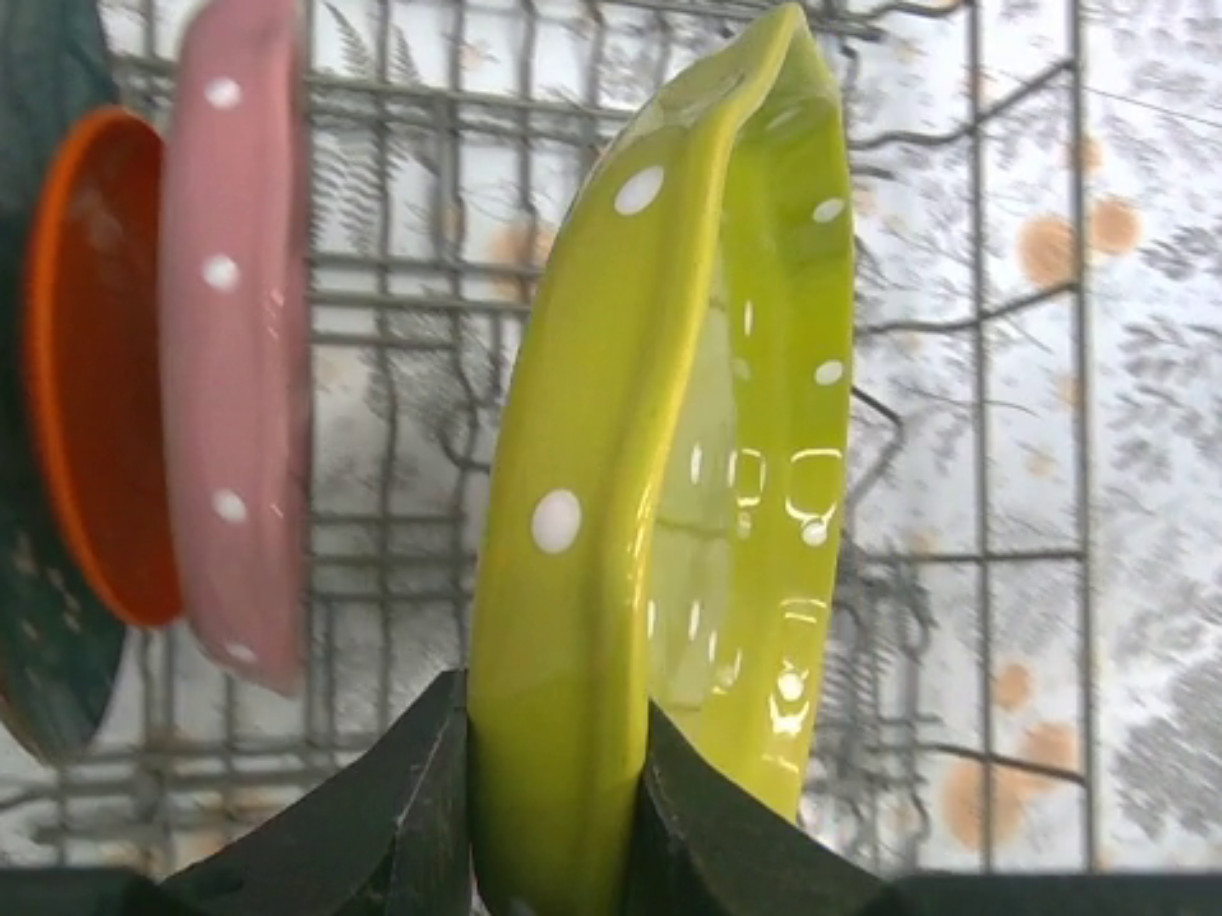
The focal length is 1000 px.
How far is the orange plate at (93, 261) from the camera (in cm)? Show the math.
True size ≈ 12.6 cm
Opposite edges: (88, 116), (110, 608)
Apparent size = √((110 − 88)² + (608 − 116)²) = 492 px
Distance = focal length × true size ÷ apparent size = 1000 × 12.6 ÷ 492 = 25.6 cm
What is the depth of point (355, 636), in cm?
38.7
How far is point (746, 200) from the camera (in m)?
0.201
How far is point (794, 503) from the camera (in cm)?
25.4
